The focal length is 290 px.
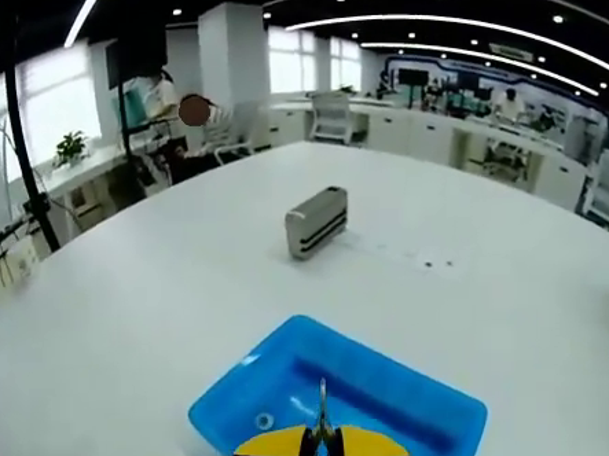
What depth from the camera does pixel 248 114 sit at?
222.3 centimetres

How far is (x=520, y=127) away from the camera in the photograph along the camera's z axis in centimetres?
351.2

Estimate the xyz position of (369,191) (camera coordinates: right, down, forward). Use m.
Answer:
(0.135, -0.080, 0.607)

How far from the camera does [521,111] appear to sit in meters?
3.578

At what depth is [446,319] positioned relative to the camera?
0.909 ft

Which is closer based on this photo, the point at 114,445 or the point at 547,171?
the point at 114,445

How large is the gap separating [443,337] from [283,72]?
572.4 cm

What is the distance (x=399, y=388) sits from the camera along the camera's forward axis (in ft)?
0.580

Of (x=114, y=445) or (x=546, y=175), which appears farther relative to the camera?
(x=546, y=175)

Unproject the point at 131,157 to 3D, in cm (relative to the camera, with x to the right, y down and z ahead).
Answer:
(-105.5, -48.7, 154.2)

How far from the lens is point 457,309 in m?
0.288

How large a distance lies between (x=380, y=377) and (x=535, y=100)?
18.832 feet

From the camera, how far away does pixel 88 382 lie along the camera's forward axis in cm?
21.4

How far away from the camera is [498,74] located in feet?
12.778

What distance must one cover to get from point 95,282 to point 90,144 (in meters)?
4.062

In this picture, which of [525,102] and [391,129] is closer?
[391,129]

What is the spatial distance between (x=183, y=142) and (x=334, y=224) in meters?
2.103
